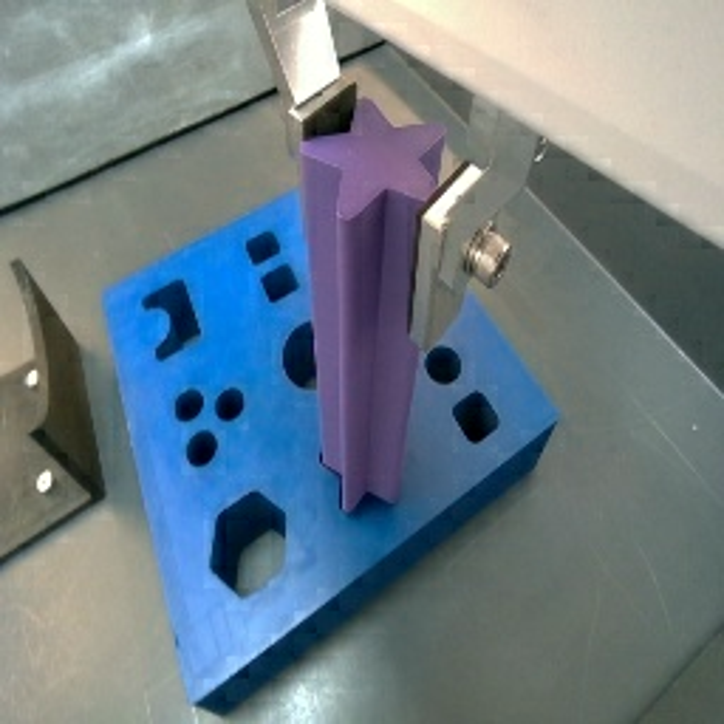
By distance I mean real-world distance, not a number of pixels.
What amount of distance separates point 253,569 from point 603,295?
1.035 feet

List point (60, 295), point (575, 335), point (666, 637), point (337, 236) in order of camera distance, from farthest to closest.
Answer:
point (60, 295), point (575, 335), point (666, 637), point (337, 236)

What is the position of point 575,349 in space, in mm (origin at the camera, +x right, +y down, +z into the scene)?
(172, -7, 341)

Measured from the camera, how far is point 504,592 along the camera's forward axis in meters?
0.27

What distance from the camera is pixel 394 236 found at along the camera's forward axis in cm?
12.8

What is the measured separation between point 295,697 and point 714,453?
0.979 feet

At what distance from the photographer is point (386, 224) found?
12.7 centimetres

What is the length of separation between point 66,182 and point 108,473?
0.28m

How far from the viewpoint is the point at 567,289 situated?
0.37m

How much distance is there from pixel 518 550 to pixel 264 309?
0.674ft

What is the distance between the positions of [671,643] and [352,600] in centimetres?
18.4

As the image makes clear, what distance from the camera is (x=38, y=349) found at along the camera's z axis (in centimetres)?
29.2

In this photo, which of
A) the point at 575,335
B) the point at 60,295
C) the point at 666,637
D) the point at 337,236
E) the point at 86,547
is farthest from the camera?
the point at 60,295

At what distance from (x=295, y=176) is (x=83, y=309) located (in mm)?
217

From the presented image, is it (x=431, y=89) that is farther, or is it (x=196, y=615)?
(x=431, y=89)

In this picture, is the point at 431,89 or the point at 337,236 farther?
the point at 431,89

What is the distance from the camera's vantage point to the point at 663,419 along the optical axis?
0.31 m

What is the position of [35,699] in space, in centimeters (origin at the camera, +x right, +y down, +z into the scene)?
(-18.4, 14.6, 25.3)

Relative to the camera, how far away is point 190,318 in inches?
13.77

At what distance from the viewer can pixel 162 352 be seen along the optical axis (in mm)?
303

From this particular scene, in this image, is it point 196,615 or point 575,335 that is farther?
point 575,335

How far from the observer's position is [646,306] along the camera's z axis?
1.163 feet

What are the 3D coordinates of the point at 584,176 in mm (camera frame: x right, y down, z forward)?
(194, -117, 369)
